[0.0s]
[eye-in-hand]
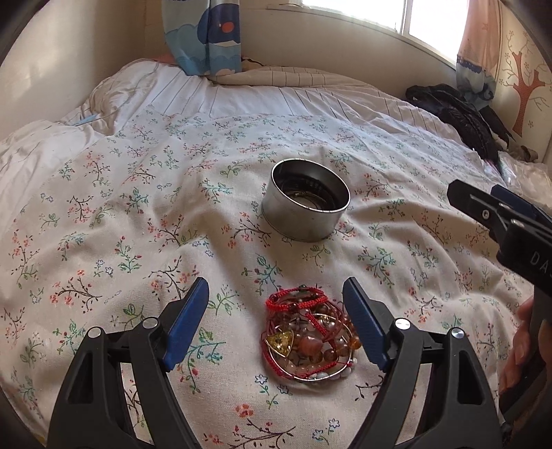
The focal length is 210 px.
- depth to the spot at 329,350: 14.2 cm
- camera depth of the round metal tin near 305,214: 21.3 cm
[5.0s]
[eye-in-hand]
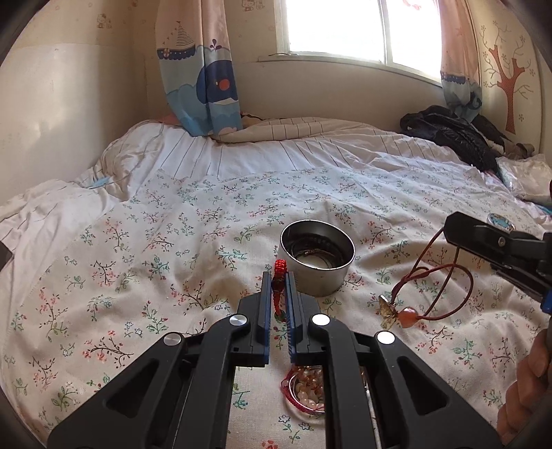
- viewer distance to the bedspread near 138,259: 27.1 cm
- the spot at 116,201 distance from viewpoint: 41.9 cm
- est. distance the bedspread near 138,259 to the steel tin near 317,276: 25.7 cm
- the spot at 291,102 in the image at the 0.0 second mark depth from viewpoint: 60.7 cm
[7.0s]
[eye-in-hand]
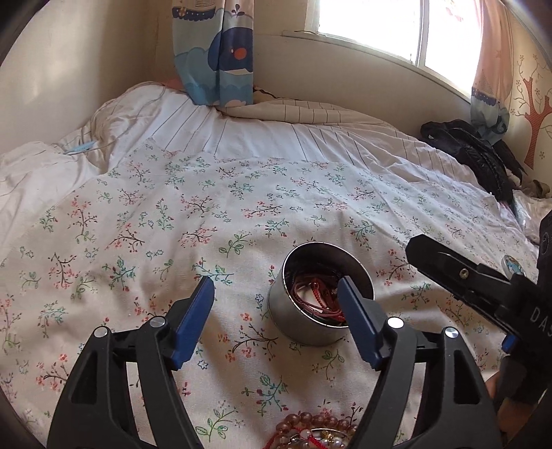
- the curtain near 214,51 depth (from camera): 58.9 cm
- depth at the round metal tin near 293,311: 16.4 cm
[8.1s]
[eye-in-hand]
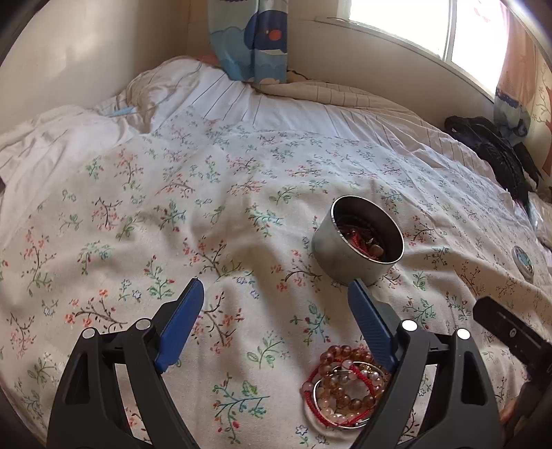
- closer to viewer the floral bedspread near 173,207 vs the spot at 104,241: The spot at 104,241
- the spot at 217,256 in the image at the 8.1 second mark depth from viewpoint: 23.1 cm
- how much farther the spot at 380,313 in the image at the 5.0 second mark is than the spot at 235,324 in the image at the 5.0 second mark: 13.7 cm
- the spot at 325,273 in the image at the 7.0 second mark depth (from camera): 23.4 cm
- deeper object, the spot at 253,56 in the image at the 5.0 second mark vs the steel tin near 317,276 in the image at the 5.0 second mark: The spot at 253,56 in the image at the 5.0 second mark
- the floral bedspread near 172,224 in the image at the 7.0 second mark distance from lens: 29.6 cm
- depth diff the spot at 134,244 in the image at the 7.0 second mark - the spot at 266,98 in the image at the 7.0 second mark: -60.3 cm
